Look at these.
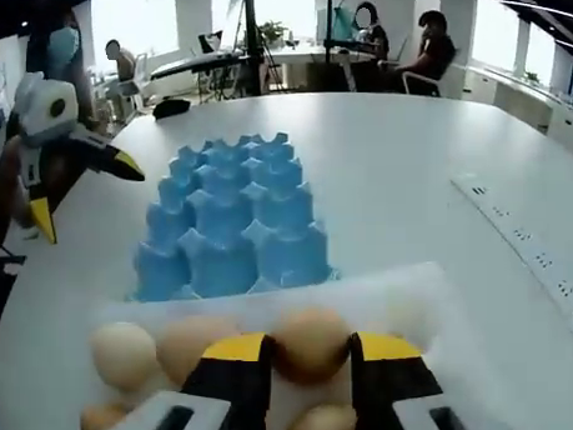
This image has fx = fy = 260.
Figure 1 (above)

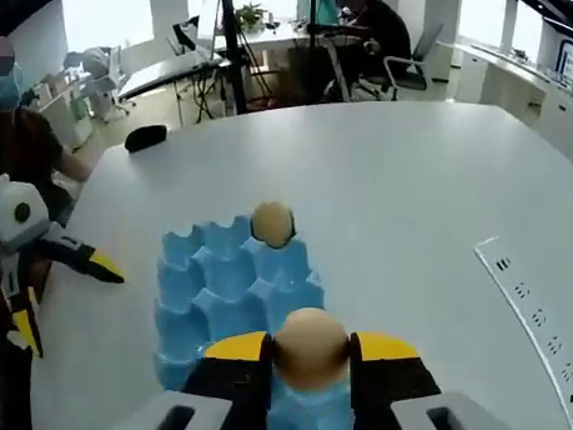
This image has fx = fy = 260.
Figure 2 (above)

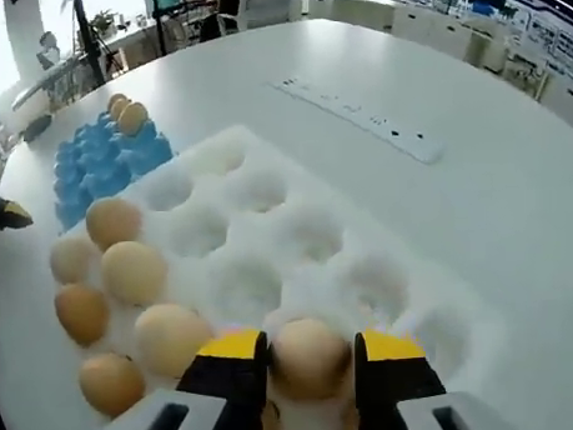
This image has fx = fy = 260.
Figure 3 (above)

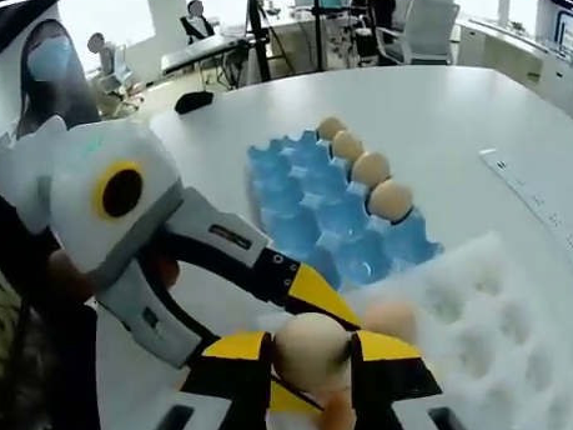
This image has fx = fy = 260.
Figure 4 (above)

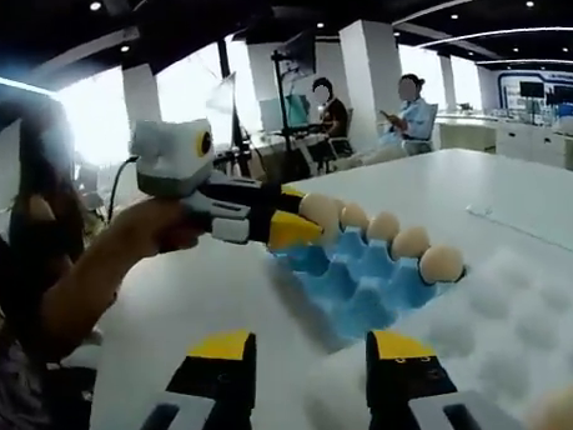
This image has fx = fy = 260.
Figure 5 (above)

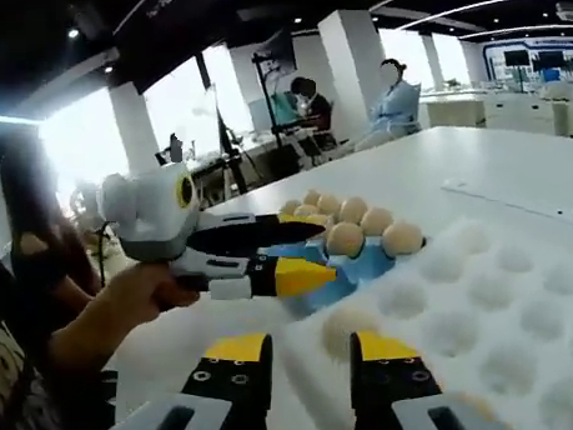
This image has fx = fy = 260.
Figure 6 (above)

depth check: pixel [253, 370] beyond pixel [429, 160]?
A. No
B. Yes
A. No
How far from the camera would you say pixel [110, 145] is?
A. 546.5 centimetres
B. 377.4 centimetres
B. 377.4 centimetres
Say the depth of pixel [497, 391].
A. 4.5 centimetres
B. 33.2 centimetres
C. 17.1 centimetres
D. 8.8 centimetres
D. 8.8 centimetres
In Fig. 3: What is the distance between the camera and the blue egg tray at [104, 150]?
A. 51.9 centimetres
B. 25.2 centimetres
B. 25.2 centimetres
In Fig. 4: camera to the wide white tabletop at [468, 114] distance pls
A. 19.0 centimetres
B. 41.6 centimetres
B. 41.6 centimetres
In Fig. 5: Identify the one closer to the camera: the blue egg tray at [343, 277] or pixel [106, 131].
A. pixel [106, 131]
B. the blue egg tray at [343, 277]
B. the blue egg tray at [343, 277]
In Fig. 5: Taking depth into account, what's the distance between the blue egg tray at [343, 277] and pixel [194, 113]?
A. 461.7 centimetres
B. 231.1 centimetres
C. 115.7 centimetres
A. 461.7 centimetres
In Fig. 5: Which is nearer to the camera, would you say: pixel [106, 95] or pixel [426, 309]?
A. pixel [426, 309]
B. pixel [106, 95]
A. pixel [426, 309]
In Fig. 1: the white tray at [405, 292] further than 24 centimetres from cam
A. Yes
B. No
B. No
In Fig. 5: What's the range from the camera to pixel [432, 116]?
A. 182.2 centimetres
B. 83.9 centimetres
A. 182.2 centimetres
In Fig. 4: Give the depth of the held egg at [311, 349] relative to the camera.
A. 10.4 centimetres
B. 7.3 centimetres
A. 10.4 centimetres
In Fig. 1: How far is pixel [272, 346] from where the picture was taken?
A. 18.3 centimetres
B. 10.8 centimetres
B. 10.8 centimetres
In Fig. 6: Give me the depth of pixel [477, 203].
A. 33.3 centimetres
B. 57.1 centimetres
A. 33.3 centimetres
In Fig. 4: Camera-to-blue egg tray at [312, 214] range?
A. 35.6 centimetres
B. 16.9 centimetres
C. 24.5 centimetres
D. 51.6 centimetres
C. 24.5 centimetres
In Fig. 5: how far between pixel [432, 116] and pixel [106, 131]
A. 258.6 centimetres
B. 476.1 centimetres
B. 476.1 centimetres
